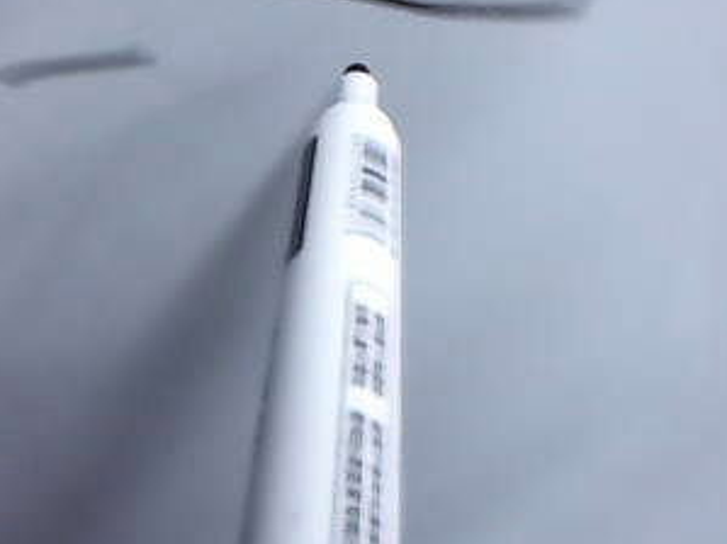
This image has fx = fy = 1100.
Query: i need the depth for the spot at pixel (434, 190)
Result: approx. 22.6cm
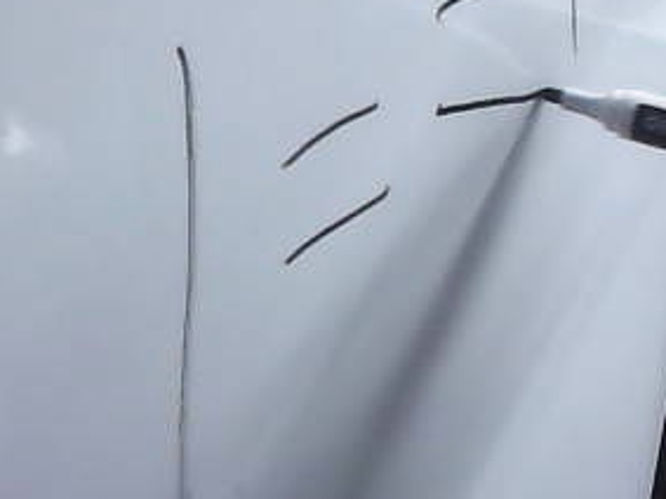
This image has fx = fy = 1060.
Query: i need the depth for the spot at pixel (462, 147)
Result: approx. 30.7cm
